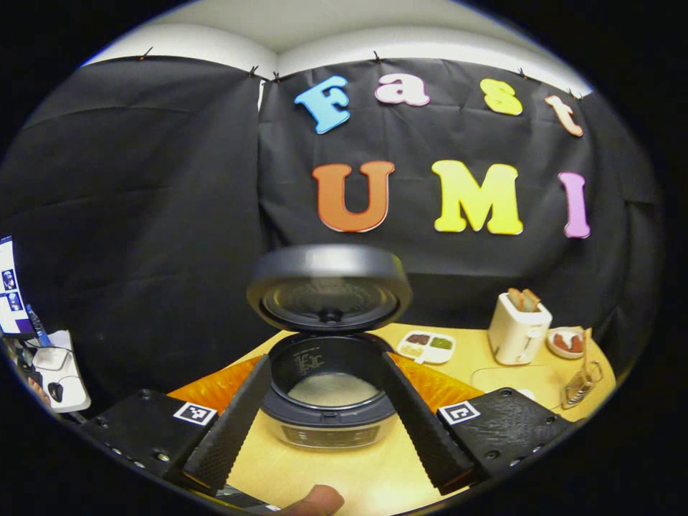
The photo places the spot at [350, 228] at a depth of 866 mm.
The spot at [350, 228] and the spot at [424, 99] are 725 mm apart.
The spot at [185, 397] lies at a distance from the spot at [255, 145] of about 1120 mm.
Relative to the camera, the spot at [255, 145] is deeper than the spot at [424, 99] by 205 mm.
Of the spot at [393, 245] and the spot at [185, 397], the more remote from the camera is the spot at [393, 245].
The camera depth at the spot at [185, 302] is 696 mm.
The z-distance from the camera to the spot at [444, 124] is 692 mm.
